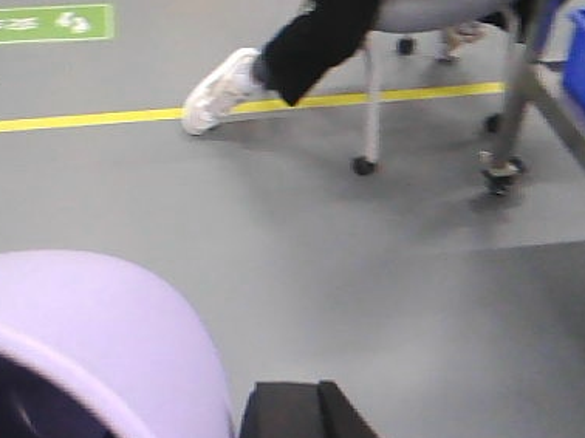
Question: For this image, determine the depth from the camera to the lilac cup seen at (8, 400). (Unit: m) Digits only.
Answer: 0.153

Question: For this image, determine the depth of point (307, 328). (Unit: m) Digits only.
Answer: 1.620

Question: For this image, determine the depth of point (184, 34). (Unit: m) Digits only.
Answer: 2.613

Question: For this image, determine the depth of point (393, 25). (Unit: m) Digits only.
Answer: 1.774

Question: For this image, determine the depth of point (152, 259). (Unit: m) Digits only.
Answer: 1.770

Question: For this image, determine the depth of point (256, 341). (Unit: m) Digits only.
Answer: 1.591

